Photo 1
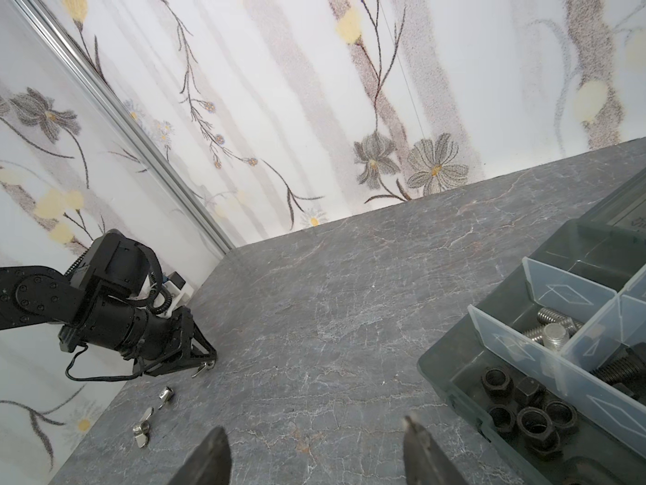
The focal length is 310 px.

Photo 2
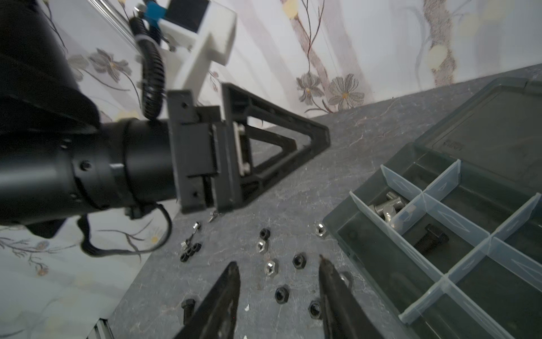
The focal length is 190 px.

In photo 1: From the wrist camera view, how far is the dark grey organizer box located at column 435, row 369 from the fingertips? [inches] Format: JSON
{"answer_in": 8.4}
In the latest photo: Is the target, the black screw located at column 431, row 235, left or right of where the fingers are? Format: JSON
{"answer": "right"}
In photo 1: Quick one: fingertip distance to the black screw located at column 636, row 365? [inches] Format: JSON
{"answer_in": 9.8}
